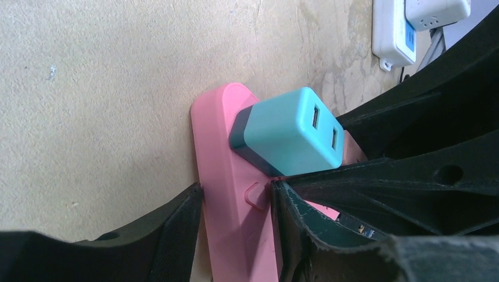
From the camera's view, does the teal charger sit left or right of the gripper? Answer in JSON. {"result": "right"}
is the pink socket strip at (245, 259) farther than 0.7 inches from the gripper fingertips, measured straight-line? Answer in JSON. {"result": true}
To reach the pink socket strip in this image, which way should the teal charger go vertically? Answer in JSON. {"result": "down"}
